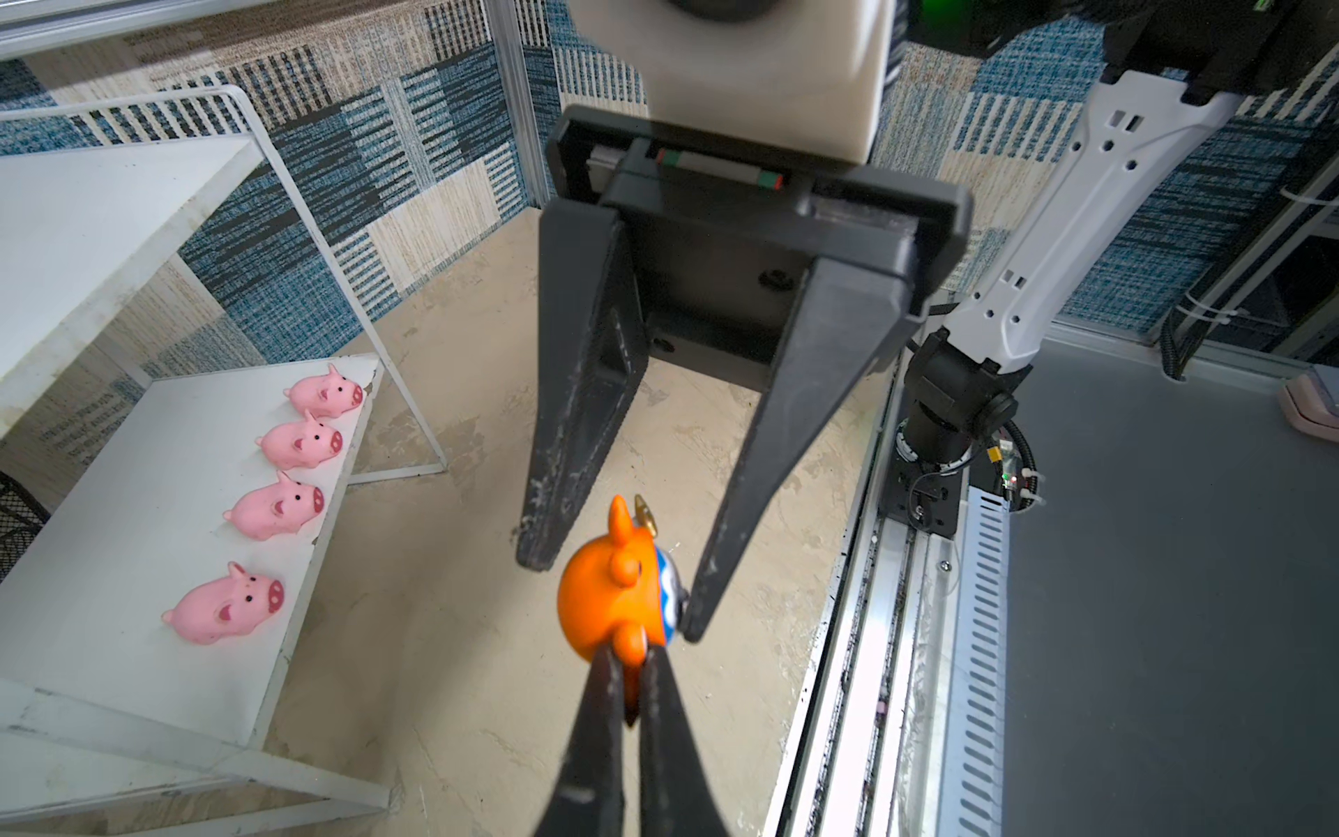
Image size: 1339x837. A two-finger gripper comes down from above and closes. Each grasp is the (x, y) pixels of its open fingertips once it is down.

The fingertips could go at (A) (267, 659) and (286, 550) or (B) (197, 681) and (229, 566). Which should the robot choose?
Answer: B

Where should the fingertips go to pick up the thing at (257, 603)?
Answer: [[233, 559], [251, 668]]

